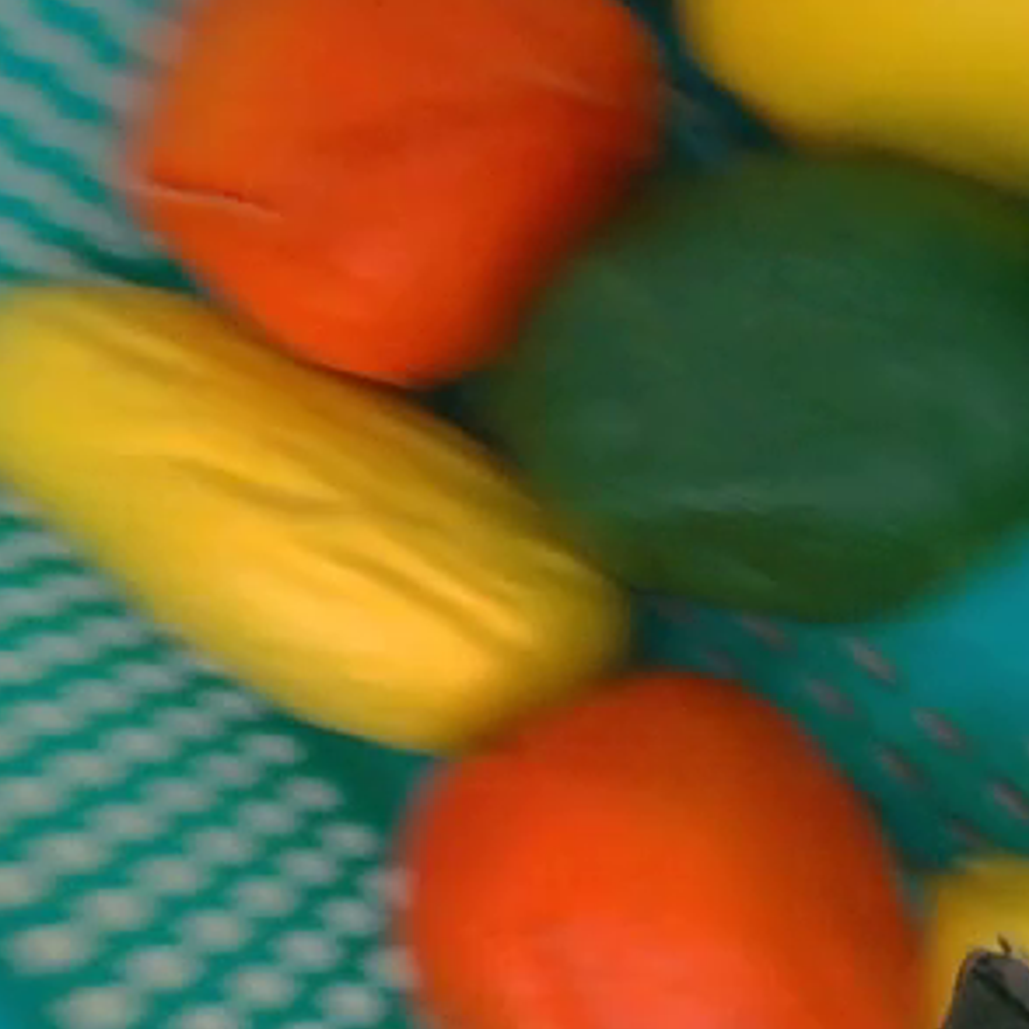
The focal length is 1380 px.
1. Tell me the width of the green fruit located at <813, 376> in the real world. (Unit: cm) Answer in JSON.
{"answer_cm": 7.0}
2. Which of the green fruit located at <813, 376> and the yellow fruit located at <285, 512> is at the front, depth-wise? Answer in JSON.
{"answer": "green fruit"}
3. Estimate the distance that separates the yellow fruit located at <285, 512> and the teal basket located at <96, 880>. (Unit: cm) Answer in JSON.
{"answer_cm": 6.0}
